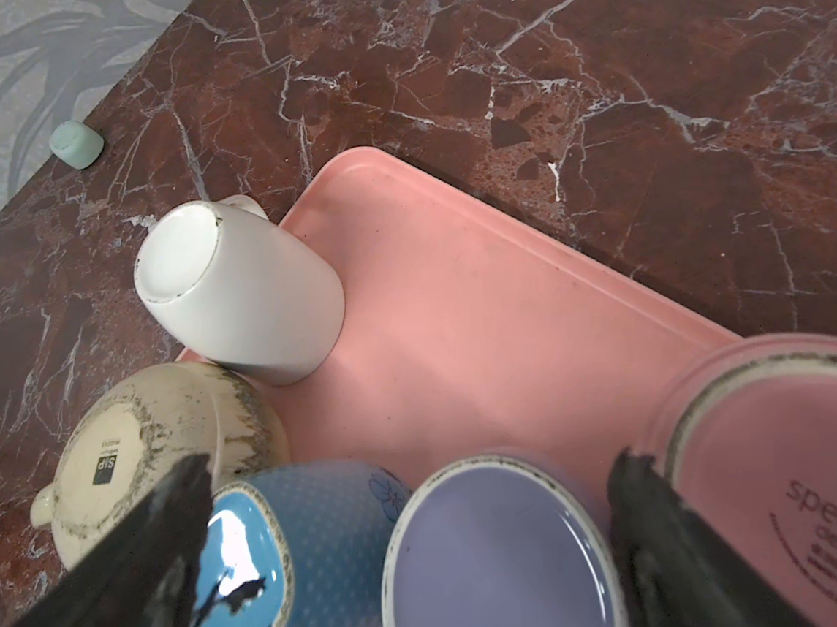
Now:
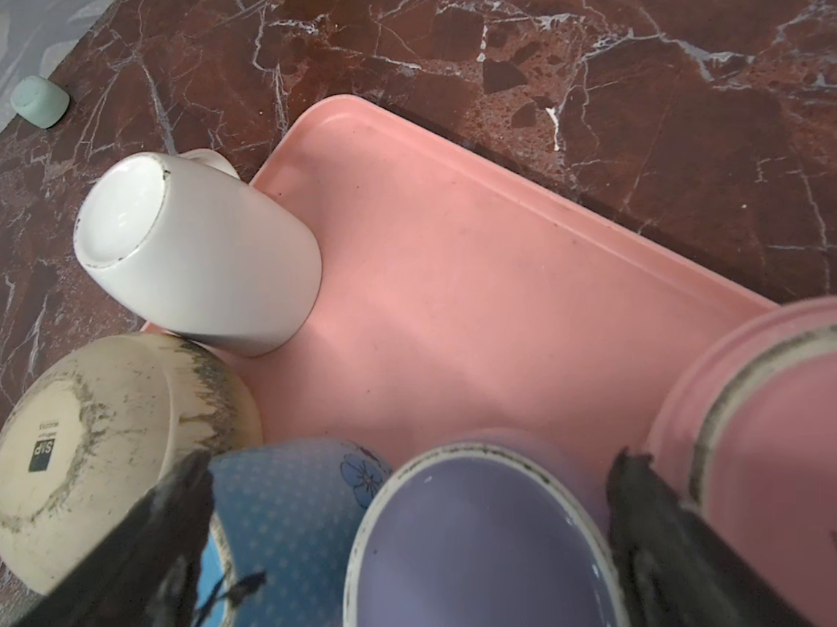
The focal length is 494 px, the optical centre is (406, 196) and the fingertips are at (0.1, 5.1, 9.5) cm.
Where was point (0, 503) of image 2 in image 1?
[67, 513]
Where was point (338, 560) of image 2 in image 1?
[373, 560]
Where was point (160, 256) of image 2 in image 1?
[212, 292]
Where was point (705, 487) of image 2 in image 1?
[675, 481]
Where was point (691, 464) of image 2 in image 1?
[664, 464]
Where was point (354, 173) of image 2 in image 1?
[374, 218]
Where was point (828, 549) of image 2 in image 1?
[768, 526]
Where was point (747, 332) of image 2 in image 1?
[708, 361]
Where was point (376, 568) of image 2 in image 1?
[410, 563]
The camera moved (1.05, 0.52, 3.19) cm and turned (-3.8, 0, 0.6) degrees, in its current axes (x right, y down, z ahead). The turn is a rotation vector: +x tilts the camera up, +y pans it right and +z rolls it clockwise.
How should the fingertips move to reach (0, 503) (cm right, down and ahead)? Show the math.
In image 1: (67, 513)
Lens distortion: small
Corrected for the turn = (67, 513) rotated by (3.8, 0, -0.6) degrees = (83, 472)
Shift in x = 83 - 0 = 83 px
Pixels from centre = 83 - 406 = -323 px
Depth = (focal length × move right - pixels from centre × move ahead) / shift = (494 × 1.05 - (-323) × 3.19) / 83 = (518.7 - (-1030.37)) / 83 = 1549.07 / 83 = 18.7 cm
Right of the camera ≈ -15.4 cm
Down from the camera ≈ 10.9 cm
From the fingertips = (right, down, depth) - fingertips = (-15.4, 10.9, 18.7) - (0.1, 5.1, 9.5) = (-15.5, 5.8, 9.2) cm
Between the fingers? no
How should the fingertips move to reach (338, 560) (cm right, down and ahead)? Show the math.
In image 1: (373, 560)
Lens distortion: small
Corrected for the turn = (373, 560) rotated by (3.8, 0, -0.6) degrees = (378, 512)
Shift in y = 512 - 560 = -48 px
Pixels from centre = 512 - 196 = 316 px
Depth = (focal length × move down - pixels from centre × move ahead) / shift = (494 × 0.52 - 316 × 3.19) / (-48) = (256.88 - 1008.04) / (-48) = -751.16 / (-48) = 15.6 cm
Right of the camera ≈ -2.1 cm
Down from the camera ≈ 10.7 cm
From the fingertips = (right, down, depth) - fingertips = (-2.1, 10.7, 15.6) - (0.1, 5.1, 9.5) = (-2.2, 5.6, 6.1) cm
Between the fingers? no
